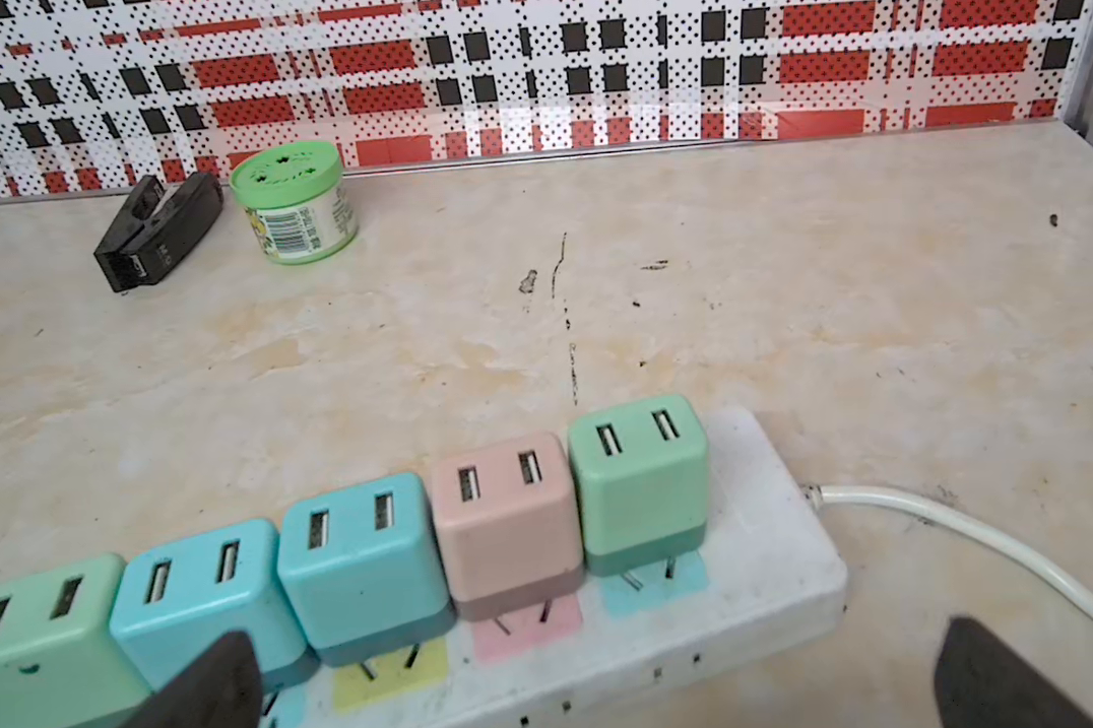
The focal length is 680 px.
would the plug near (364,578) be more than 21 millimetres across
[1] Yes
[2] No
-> [1]
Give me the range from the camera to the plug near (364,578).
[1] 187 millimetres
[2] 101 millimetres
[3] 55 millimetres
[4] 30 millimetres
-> [1]
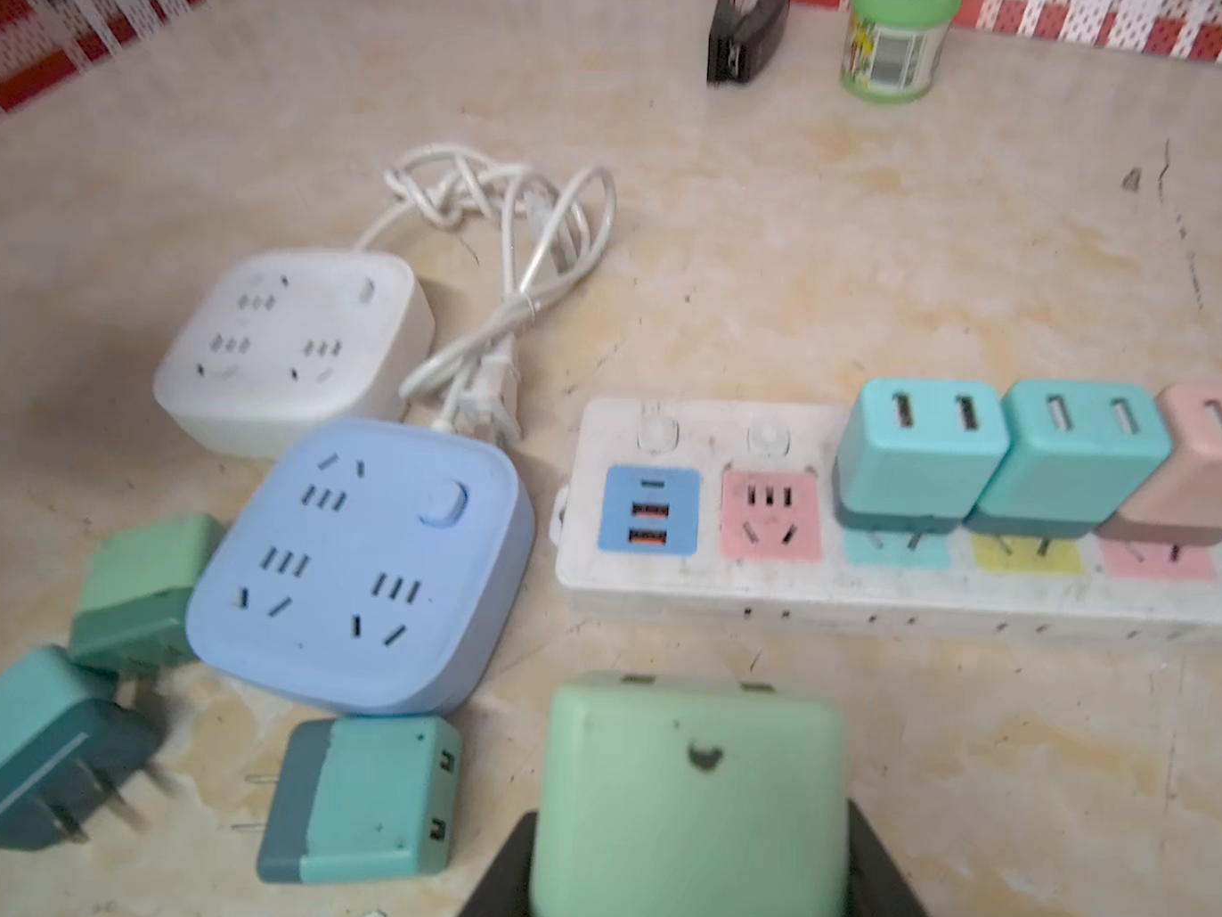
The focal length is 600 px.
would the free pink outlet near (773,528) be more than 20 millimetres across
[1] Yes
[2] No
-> [1]
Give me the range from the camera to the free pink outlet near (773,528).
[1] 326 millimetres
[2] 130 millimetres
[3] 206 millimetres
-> [3]
